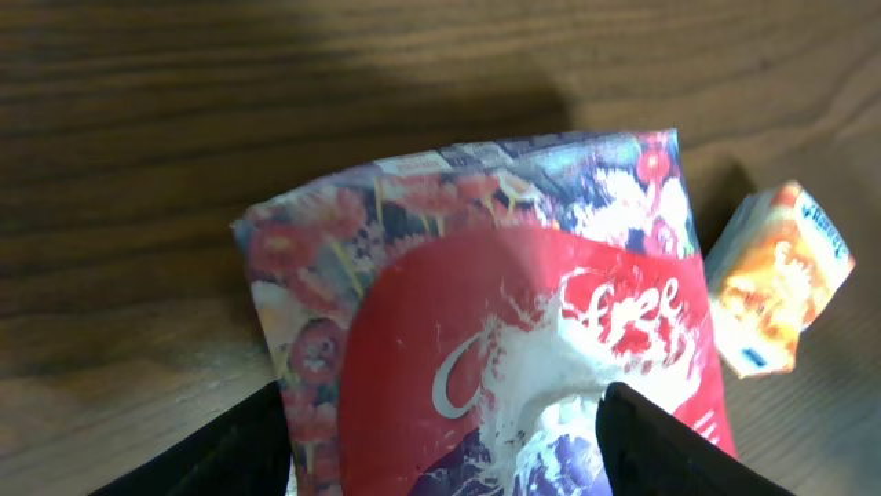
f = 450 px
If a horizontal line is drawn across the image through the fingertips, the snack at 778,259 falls above it.
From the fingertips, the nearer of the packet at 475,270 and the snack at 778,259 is the packet.
